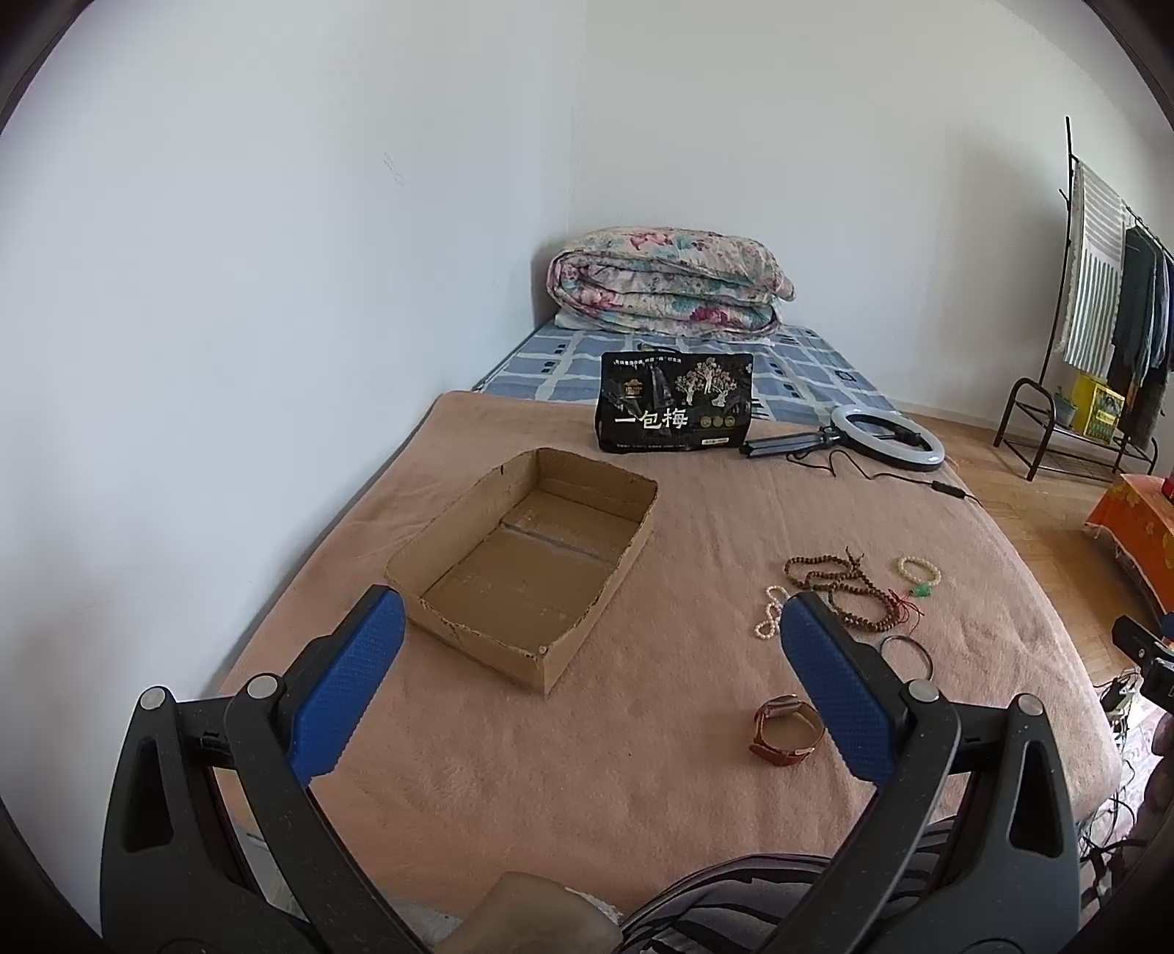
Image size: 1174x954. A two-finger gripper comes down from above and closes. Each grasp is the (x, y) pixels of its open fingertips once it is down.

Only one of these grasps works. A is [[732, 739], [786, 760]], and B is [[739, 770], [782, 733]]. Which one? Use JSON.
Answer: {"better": "B", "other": "finger_hits_object"}

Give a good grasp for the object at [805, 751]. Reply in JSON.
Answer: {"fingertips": [[740, 761], [776, 738]]}

